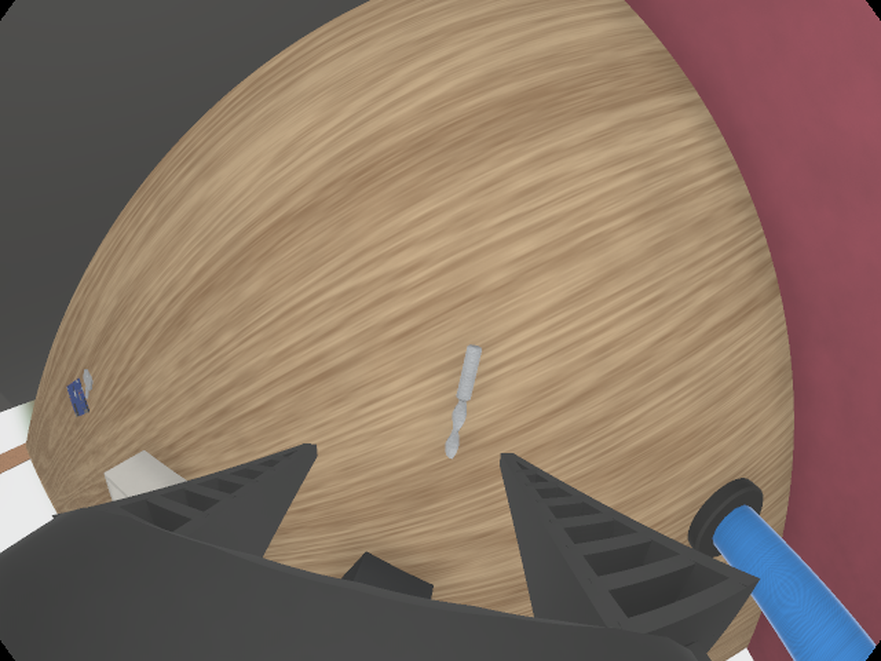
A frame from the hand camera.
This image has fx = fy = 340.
* **planar fingertip move to the spot at (277, 310) (cm; use signs: + is right and up):** (-11.1, 4.4)
* **EE vertical move in image to aim at the spot at (435, 306):** up
* **the spot at (277, 310) forward offset from the gripper tips along the gripper's pointing direction (cm):** 13.2
* **Up/down to aim the jaws at the spot at (406, 314) (camera frame):** up
* **forward end effector travel left to the drill bit (cm):** 11.2
* **sideways alignment to the drill bit (cm; use signs: + is right):** 2.5
* **fingertips to the spot at (435, 306) along approach axis (cm):** 12.0
